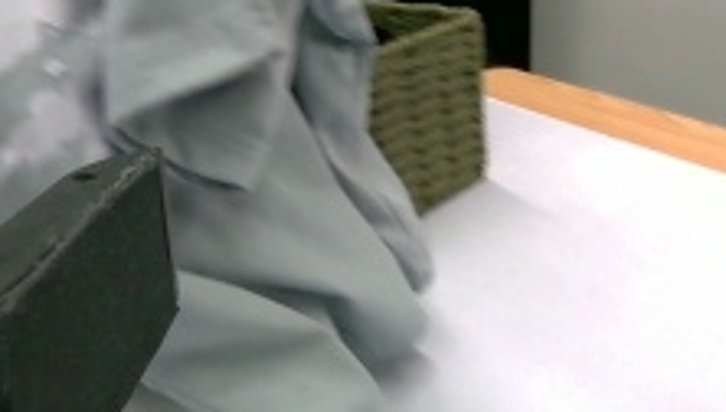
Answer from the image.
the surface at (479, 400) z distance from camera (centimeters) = 32.8
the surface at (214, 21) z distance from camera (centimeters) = 24.4
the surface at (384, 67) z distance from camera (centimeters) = 39.7
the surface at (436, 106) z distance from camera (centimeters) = 43.3
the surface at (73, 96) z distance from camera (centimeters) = 22.8
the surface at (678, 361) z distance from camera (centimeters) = 32.6
